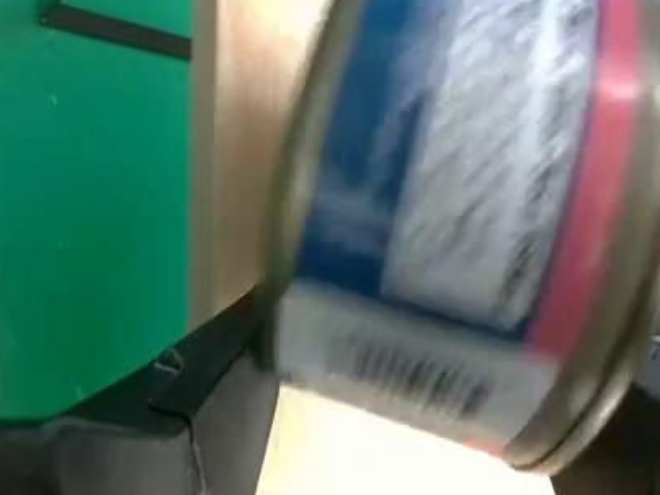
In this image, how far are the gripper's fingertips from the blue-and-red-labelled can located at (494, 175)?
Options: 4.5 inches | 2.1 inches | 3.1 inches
2.1 inches
